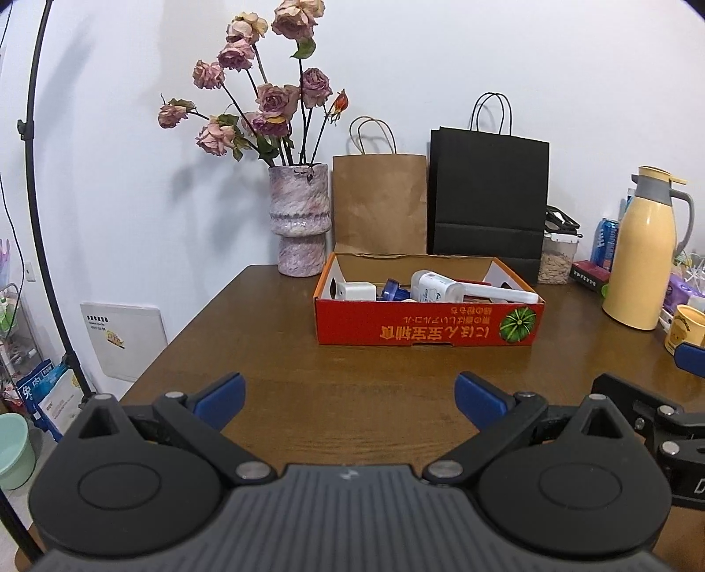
In this frame rotated by 180 degrees, is the flower vase to the left or right of the white bottle @ x=429, y=287?
Right.
Which edge should a side-to-side scan start from, right or left, if the flower vase is meant to come after the white bottle @ x=429, y=287?
Right.
